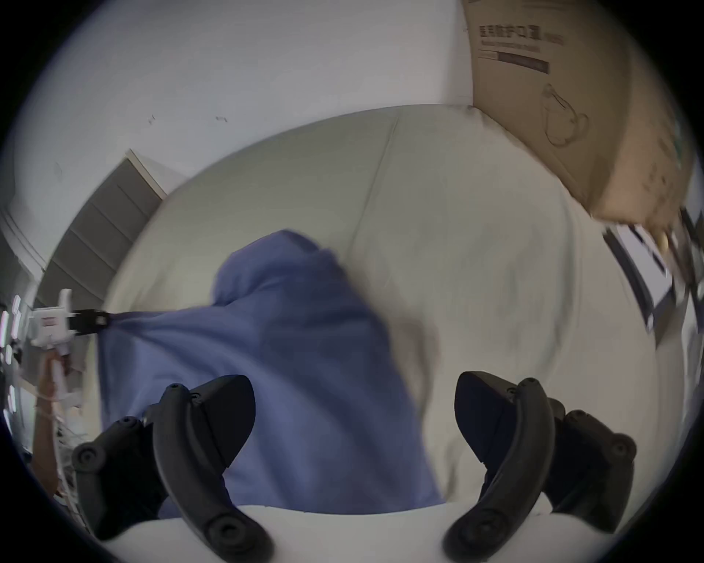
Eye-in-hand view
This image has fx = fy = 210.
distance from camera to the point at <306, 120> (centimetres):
60
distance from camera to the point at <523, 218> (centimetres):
20
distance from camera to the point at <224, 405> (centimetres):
7
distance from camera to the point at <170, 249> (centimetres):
37
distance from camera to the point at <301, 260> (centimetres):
22
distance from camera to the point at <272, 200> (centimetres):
33
